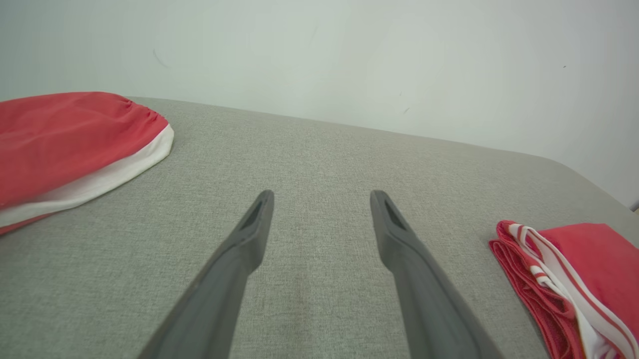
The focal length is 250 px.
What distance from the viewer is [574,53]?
566 mm

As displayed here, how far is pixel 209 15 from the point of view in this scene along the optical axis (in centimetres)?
45.4

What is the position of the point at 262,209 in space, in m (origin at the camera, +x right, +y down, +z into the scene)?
(-0.022, 0.014, 0.094)

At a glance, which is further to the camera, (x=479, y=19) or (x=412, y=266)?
(x=479, y=19)

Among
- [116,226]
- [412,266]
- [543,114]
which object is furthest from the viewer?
[543,114]

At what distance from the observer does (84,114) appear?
208 millimetres

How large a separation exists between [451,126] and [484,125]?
3.78 inches

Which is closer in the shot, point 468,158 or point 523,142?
point 468,158

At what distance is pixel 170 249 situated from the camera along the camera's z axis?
17.5cm

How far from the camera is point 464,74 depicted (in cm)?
56.9

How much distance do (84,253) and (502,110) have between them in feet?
2.731

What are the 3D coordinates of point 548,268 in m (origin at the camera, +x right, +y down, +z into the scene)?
(0.198, 0.083, 0.203)

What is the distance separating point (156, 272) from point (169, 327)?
13.6 cm

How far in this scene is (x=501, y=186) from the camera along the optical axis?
0.348 m

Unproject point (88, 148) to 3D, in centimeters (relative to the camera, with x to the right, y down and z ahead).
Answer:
(-19.0, -2.0, 19.6)

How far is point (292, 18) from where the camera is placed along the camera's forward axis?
47.1cm

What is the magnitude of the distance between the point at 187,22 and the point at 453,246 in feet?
1.855

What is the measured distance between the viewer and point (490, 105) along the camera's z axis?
2.043 ft

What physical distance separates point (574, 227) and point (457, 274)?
0.547ft

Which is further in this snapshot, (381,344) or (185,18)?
(185,18)

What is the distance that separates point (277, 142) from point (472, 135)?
59.8cm

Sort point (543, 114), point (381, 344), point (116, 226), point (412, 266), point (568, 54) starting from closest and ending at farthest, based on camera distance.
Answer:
point (412, 266)
point (381, 344)
point (116, 226)
point (568, 54)
point (543, 114)

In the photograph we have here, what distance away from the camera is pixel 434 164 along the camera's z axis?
1.179 ft
